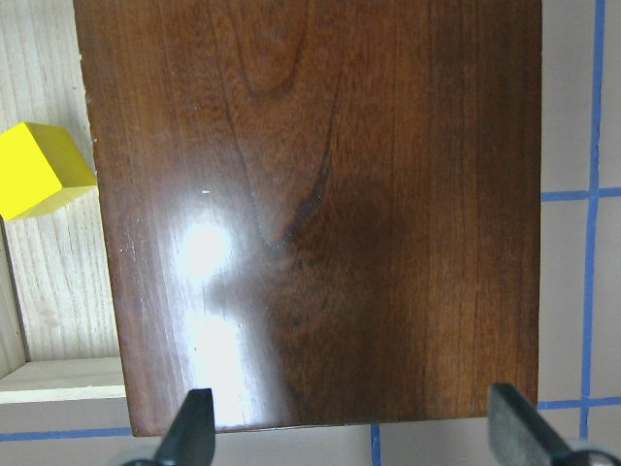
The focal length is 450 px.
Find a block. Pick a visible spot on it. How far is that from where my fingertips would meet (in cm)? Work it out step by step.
Where the fingertips would meet: at (348, 396), depth ≈ 16.0 cm
Block: at (39, 169), depth ≈ 30.0 cm
Ahead = object depth - fingertip depth = 30.0 - 16.0 = 14.0 cm
Right of the fingertips ≈ -19.5 cm
Down from the fingertips ≈ -10.1 cm
Straight-line distance = √(ahead² + right² + down²) = √(14.0² + (-19.5)² + (-10.1)²) = 26.0 cm
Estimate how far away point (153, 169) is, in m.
0.26
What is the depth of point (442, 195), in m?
0.26
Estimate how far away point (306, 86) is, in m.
0.25
